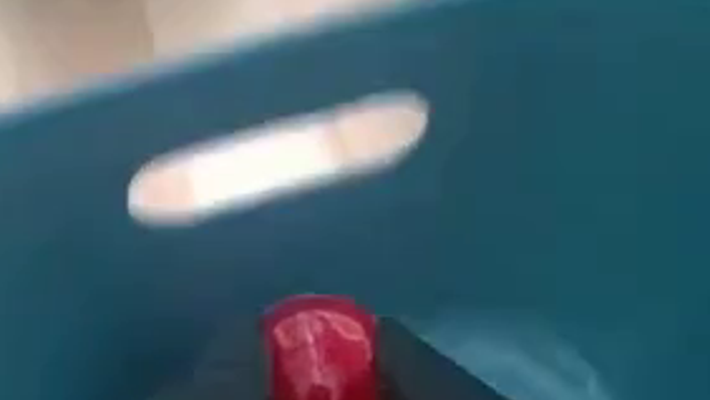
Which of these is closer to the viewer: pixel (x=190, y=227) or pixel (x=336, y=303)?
Pixel (x=336, y=303)
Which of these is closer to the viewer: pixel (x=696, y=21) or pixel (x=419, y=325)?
Pixel (x=696, y=21)
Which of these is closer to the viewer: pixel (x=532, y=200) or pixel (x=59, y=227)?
Pixel (x=59, y=227)
